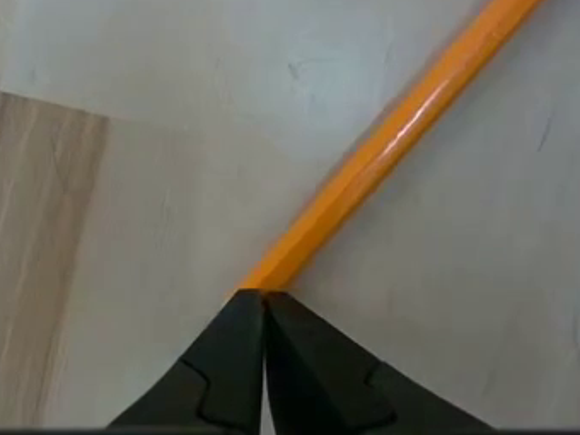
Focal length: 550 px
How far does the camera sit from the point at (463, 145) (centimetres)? 10.4 cm
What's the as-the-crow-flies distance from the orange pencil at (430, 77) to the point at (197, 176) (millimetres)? 44 mm
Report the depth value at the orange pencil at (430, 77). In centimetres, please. 9.9 cm
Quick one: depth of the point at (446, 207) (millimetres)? 105 mm
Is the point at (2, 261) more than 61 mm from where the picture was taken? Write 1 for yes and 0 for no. 1
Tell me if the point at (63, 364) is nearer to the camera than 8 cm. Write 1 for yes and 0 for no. 0
